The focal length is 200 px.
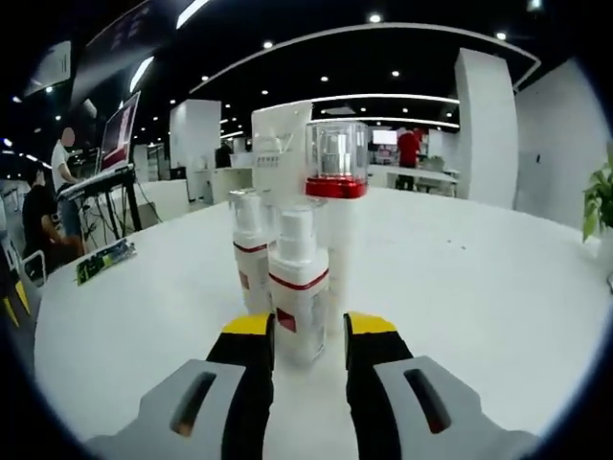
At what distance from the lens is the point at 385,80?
3263mm

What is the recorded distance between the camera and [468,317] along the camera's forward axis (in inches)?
5.91

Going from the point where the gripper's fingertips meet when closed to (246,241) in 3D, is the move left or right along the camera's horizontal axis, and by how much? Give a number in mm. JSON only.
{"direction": "left", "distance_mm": 55}

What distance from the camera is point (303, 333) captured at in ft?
0.377

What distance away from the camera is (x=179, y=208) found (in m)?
1.805

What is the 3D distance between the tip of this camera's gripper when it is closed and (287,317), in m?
0.029

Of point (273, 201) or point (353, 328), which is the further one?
point (273, 201)

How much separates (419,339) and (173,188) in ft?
7.190

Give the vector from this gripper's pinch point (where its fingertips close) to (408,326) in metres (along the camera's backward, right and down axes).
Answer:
(-0.033, 0.085, 0.041)

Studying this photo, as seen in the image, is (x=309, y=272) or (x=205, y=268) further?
(x=205, y=268)

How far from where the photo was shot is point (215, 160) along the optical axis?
3388mm

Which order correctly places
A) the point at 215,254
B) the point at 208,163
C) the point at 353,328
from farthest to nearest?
the point at 208,163 → the point at 215,254 → the point at 353,328

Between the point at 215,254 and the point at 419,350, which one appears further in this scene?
the point at 215,254

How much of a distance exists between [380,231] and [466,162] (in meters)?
2.489

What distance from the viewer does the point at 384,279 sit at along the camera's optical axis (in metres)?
0.240

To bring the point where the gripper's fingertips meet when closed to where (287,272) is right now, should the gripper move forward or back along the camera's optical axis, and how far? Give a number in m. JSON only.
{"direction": "back", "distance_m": 0.028}

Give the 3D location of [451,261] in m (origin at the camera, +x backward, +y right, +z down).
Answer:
(-0.266, 0.233, 0.057)

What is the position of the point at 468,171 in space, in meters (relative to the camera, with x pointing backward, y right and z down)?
(-1.810, 1.936, -0.667)

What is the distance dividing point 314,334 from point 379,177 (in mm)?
2184

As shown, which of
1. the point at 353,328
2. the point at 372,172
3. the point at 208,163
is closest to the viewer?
the point at 353,328

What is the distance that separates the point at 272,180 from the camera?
15.3cm

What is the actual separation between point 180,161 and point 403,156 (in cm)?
485.4

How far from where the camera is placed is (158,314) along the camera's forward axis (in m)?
0.166

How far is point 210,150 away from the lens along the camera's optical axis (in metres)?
4.099

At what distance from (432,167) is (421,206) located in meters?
3.450

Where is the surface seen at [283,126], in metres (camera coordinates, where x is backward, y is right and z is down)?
(-0.140, -0.019, -0.076)

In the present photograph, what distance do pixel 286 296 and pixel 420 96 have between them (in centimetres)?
522.0
